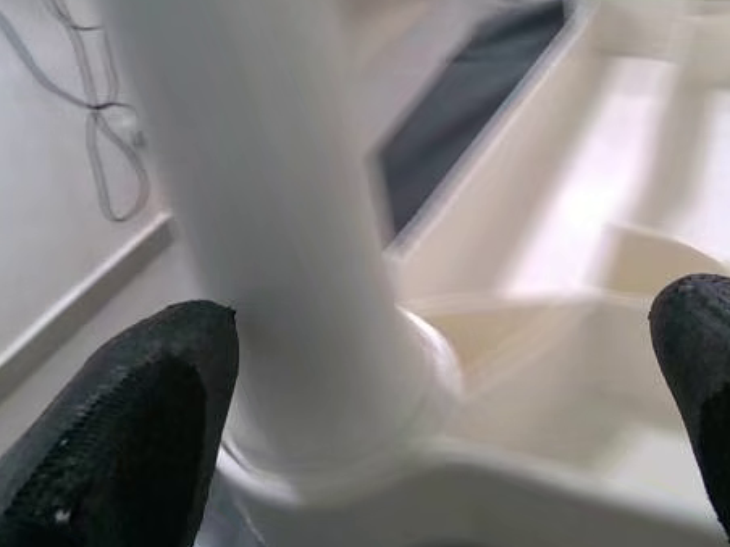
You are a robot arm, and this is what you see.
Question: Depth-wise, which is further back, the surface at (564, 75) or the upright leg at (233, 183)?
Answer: Between the surface at (564, 75) and the upright leg at (233, 183), the more distant from the lens is the surface at (564, 75).

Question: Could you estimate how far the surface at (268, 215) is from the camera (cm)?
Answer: From the viewpoint of this photo, the surface at (268, 215) is 10.6 cm away.

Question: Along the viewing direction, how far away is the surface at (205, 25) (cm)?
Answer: Relative to the camera, the surface at (205, 25) sits at a depth of 9.3 cm.

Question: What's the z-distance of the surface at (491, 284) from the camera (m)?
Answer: Relative to the camera, the surface at (491, 284) sits at a depth of 0.203 m.

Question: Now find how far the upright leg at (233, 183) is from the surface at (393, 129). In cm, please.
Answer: The Euclidean distance from the surface at (393, 129) to the upright leg at (233, 183) measures 23.0 cm.

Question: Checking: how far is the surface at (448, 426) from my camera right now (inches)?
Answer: The depth of the surface at (448, 426) is 5.2 in.

